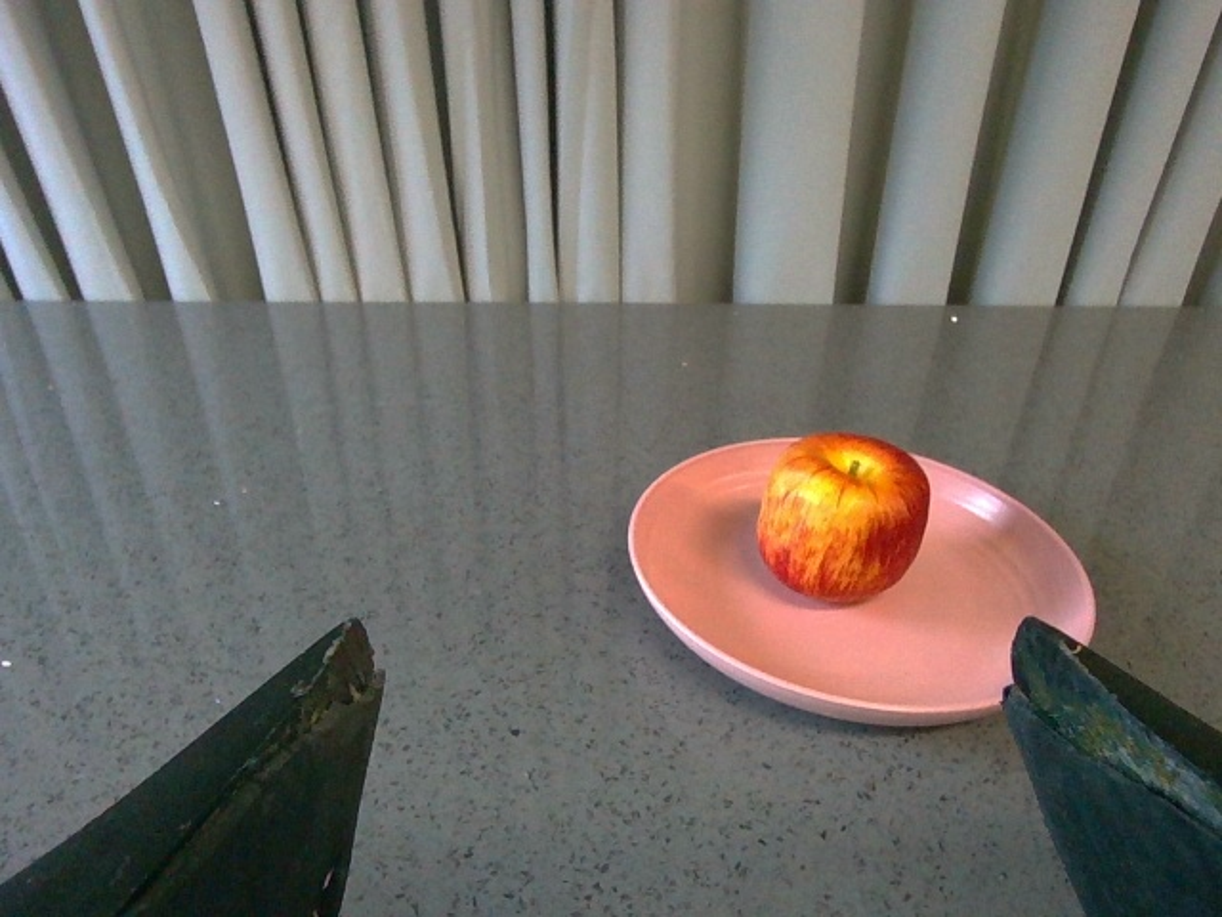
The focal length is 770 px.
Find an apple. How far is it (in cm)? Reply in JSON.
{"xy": [846, 495], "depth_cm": 30.1}
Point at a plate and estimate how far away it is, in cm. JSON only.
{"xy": [919, 654], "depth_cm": 31.0}
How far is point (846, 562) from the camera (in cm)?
30.5
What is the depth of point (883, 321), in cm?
68.7
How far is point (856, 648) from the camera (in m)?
0.313
